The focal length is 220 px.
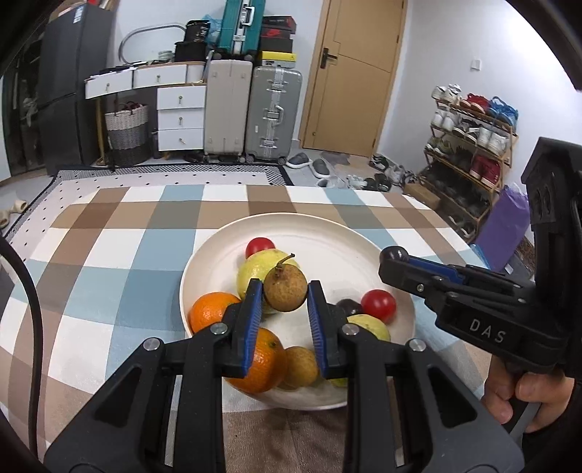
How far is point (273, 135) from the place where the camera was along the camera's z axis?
1.488 metres

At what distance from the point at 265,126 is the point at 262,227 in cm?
139.9

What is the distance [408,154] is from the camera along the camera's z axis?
6.000 ft

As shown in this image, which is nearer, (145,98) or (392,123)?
(145,98)

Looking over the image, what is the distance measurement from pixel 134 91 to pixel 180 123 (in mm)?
710

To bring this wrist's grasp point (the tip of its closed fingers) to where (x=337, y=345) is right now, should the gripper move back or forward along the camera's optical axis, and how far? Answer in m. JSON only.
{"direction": "back", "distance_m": 0.057}

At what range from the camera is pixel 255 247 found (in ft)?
0.644

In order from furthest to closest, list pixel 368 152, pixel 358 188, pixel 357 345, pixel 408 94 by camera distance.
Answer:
pixel 368 152, pixel 408 94, pixel 358 188, pixel 357 345

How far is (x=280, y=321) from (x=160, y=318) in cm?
9.8

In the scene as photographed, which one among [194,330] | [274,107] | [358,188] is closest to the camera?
[194,330]

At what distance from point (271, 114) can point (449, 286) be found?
5.030 feet

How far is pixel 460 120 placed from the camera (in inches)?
41.00

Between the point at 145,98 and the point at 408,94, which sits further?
the point at 408,94

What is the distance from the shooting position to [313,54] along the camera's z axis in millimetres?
1546

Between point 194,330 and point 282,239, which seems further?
point 282,239

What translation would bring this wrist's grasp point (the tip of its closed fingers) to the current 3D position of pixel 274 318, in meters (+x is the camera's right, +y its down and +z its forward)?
(-0.008, 0.038, 0.037)

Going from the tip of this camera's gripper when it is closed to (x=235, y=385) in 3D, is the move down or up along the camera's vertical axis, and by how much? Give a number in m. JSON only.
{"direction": "down", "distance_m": 0.046}

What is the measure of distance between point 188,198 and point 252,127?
4.357 feet

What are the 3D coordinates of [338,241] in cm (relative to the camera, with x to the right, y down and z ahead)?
(5.9, 1.5, 24.4)

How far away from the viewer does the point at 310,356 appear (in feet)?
0.401

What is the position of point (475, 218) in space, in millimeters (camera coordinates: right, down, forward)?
(1202, -59, 1020)

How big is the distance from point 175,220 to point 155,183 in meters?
1.168

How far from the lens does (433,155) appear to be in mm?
1306

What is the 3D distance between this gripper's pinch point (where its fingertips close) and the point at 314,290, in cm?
2.5

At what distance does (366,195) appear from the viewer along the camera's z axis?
0.392 metres

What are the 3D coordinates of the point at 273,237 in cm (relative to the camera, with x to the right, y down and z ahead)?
(-1.2, 1.1, 23.9)

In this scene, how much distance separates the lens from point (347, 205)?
0.346 m
